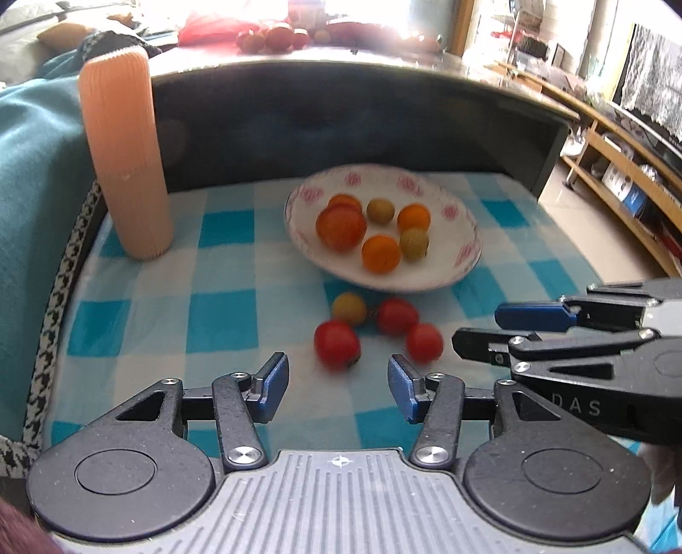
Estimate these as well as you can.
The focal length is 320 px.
Give the depth of the tall ribbed peach cylinder relative to the camera. In mm, please.
roughly 185 mm

Any white floral plate in view?
yes

Where in the image do you see a yellow-green fruit, and how far from the camera (in mm)?
(348, 308), 232 mm

Give a pixel on the dark table, and its distance along the optical axis in mm.
(362, 102), 306 mm

